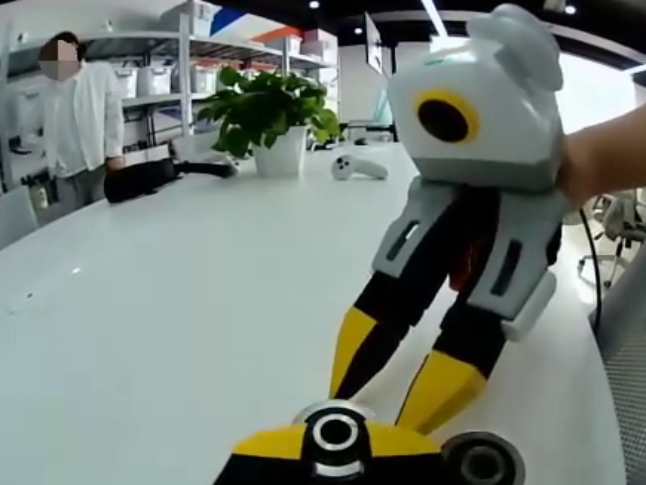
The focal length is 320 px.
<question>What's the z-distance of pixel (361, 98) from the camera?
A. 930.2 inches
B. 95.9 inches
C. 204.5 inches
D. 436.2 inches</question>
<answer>C.</answer>
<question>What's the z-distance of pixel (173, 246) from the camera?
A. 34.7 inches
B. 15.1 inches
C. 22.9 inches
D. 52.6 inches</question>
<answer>B.</answer>
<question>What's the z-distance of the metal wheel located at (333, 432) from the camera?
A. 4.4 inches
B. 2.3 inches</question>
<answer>A.</answer>
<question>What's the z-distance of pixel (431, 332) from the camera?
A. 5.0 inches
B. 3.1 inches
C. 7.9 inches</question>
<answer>C.</answer>
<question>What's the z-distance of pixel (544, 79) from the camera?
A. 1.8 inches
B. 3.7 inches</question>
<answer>B.</answer>
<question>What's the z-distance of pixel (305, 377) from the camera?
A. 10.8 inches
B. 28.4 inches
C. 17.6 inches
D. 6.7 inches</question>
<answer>D.</answer>
